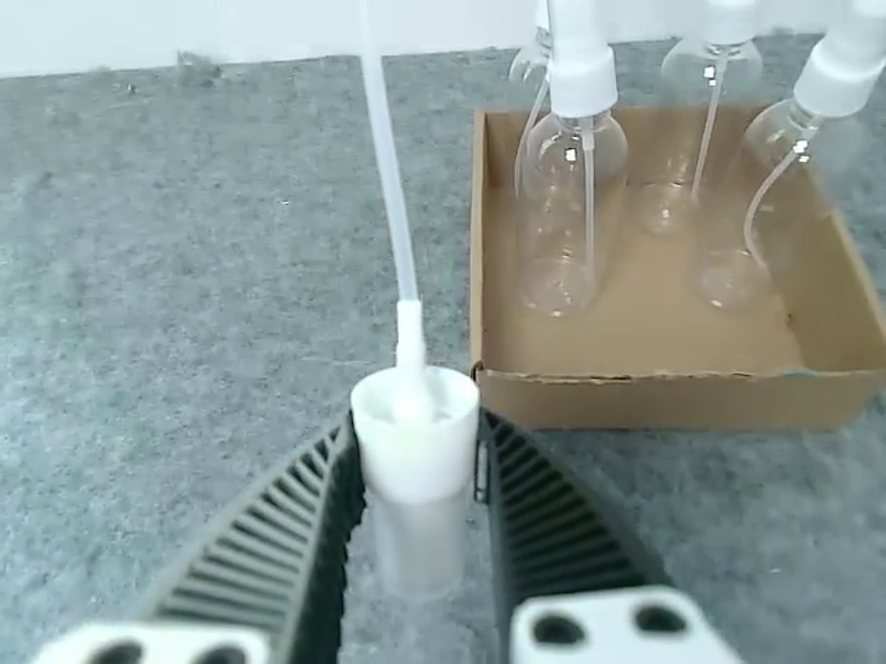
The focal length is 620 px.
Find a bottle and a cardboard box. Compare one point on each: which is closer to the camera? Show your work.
Bottle: pixel (573, 162), depth ≈ 26.2 cm
Cardboard box: pixel (654, 358), depth ≈ 31.0 cm
Comparison: 26.2 < 31.0
Closer: bottle
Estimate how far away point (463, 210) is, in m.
0.366
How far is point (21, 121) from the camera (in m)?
0.426
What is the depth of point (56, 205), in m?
0.381
